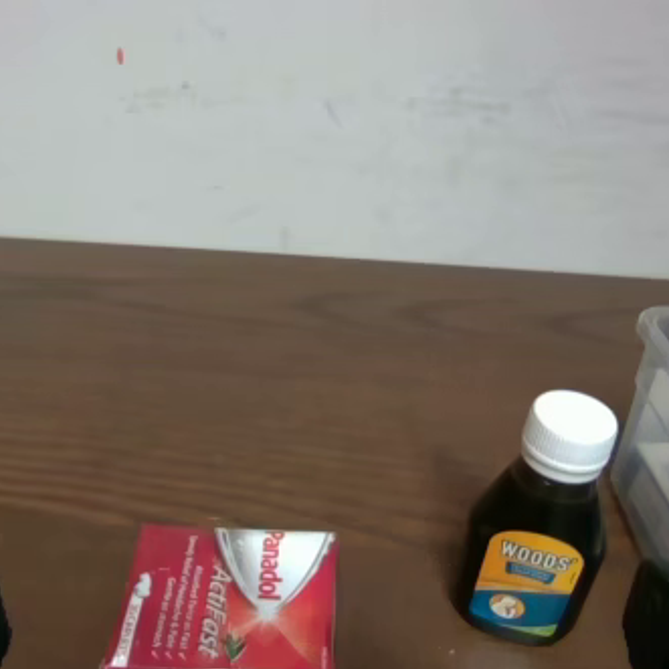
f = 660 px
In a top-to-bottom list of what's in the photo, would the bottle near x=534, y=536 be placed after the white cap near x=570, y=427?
yes
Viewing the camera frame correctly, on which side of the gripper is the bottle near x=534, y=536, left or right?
right
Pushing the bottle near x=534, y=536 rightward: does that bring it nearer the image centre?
no
